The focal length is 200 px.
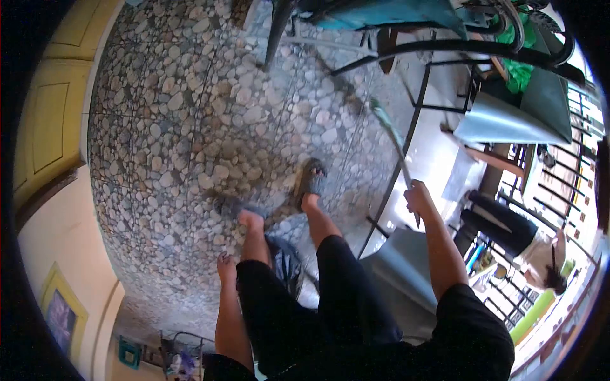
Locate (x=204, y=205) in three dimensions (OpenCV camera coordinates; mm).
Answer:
(-580, 108, 934)

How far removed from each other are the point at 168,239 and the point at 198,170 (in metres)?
0.555

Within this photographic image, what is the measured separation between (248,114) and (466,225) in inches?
96.39

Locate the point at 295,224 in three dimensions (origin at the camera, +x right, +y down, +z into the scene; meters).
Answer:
(-0.104, 0.233, 1.152)

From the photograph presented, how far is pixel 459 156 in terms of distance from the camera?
1.349 meters

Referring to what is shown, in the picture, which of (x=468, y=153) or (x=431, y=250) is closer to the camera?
(x=431, y=250)

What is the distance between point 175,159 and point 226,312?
77.6 centimetres

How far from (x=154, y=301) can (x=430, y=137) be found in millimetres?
2869

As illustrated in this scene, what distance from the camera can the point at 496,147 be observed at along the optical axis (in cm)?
150.2

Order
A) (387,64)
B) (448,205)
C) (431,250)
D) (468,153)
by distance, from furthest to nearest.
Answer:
(448,205) → (468,153) → (387,64) → (431,250)

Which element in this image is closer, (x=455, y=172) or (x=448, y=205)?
(x=455, y=172)

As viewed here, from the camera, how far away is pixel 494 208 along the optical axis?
1610 mm

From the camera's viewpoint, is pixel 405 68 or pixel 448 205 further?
pixel 448 205

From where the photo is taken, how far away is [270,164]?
970 mm

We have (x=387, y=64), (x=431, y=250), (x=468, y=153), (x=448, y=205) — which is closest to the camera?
(x=431, y=250)

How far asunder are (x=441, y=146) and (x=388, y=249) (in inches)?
39.60

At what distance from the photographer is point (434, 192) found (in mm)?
1463

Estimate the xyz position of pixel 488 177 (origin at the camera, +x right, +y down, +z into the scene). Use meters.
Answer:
(2.089, -0.095, 1.602)

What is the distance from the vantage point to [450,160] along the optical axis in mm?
1370

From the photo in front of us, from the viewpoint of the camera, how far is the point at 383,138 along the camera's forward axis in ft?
3.610

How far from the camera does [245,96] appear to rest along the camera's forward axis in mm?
810

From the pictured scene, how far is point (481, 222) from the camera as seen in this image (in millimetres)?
1672

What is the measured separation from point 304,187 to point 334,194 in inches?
7.53
